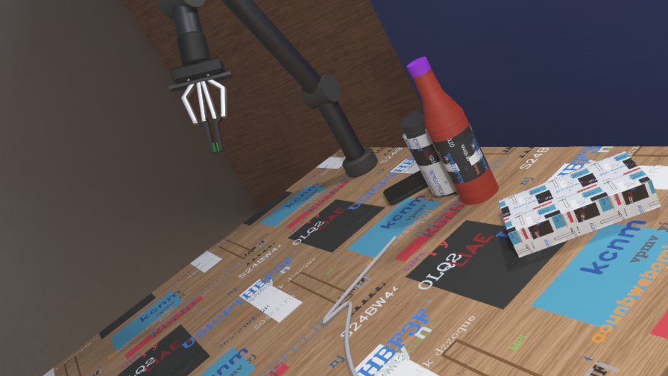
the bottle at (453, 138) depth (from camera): 810 millimetres.
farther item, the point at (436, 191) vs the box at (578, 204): The point at (436, 191).
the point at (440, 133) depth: 811 millimetres.
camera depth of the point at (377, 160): 1223 millimetres.
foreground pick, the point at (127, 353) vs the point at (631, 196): The point at (631, 196).
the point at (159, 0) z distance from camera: 958 millimetres.
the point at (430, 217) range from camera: 890 millimetres.
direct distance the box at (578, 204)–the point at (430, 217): 272 millimetres.
